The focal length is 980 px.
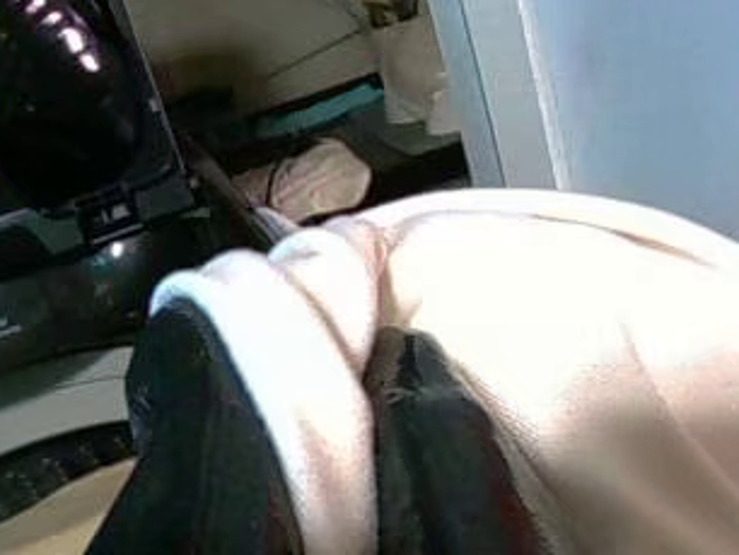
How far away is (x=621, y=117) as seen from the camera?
0.328m

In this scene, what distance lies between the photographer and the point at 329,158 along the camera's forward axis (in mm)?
1167

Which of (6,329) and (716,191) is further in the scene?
(6,329)

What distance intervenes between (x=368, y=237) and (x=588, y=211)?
0.105ft

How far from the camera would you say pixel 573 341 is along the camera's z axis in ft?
0.341

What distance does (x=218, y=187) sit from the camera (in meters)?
0.760

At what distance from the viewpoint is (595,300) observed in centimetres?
11.0

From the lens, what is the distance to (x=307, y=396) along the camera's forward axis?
73mm

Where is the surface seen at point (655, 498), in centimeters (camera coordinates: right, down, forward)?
(2.6, 2.1, 9.4)

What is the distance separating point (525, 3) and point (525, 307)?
0.903 ft

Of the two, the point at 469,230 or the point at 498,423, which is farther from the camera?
the point at 469,230

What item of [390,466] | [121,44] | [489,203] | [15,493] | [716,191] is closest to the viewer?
[390,466]

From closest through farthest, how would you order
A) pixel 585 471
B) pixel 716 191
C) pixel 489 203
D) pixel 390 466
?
pixel 390 466 → pixel 585 471 → pixel 489 203 → pixel 716 191

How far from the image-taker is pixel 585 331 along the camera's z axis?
0.346 feet

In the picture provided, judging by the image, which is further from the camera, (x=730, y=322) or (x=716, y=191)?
(x=716, y=191)

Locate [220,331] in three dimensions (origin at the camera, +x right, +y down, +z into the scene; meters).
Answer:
(-0.012, 0.004, 0.079)

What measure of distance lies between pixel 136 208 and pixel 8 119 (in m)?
0.132

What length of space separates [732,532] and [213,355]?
5.3 centimetres

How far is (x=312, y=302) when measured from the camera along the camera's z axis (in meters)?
0.087

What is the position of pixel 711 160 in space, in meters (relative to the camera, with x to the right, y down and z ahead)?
(0.094, -0.033, 0.287)

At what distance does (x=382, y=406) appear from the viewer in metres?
0.078

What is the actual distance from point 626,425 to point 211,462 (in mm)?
49
